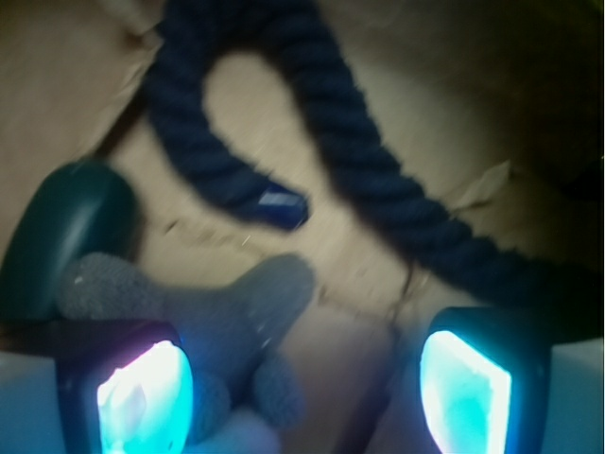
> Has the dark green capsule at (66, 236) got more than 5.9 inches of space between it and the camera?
No
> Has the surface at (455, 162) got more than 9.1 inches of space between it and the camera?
No
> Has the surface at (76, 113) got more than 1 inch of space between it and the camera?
Yes
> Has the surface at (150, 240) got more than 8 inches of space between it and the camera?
No
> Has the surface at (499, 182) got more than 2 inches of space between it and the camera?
Yes
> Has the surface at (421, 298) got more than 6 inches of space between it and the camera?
No
